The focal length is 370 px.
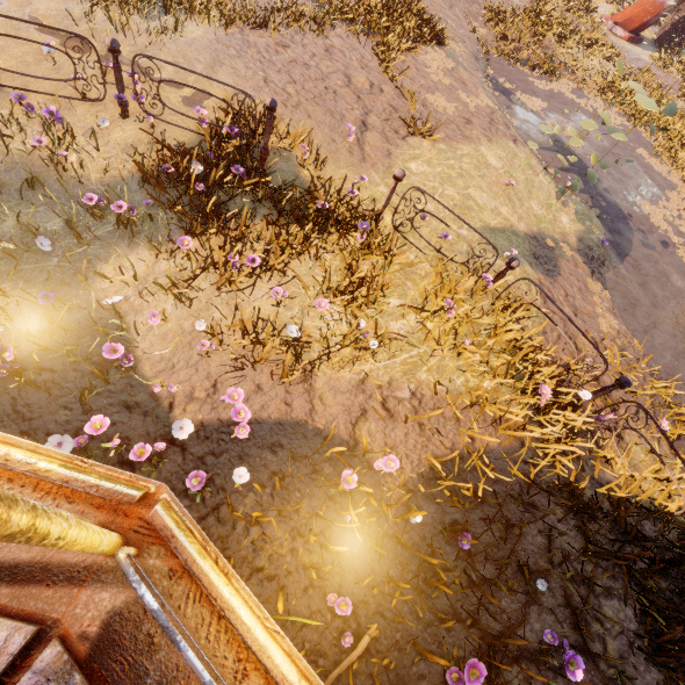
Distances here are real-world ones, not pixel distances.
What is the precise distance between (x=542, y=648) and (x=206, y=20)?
10970 mm

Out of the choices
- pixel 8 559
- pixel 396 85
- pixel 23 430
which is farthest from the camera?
pixel 396 85

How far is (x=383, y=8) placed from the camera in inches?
377

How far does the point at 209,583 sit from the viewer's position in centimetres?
189

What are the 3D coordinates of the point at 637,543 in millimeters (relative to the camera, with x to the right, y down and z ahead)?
(2994, 2044, 3733)

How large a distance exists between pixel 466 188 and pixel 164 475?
7.03 m

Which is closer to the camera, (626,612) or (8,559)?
(8,559)

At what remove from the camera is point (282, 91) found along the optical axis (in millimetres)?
7146

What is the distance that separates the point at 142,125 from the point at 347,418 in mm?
5170

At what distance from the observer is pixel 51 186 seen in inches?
181

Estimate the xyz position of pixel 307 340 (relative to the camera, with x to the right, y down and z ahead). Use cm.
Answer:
(-41, -2, 424)

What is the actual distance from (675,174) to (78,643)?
61.4ft

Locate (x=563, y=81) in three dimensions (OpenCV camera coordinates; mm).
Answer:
(8474, -9979, 14411)

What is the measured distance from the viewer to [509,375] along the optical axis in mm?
4635

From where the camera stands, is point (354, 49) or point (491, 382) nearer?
point (491, 382)

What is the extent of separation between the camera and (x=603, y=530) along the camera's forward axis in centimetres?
400

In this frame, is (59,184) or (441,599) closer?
(441,599)

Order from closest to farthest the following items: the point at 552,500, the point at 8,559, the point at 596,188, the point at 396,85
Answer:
the point at 8,559
the point at 552,500
the point at 396,85
the point at 596,188

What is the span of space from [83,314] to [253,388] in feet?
6.85

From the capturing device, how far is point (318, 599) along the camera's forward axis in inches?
117

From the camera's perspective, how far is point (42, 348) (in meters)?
3.75

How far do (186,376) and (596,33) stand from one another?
76.7ft

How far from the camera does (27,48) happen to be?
555 centimetres
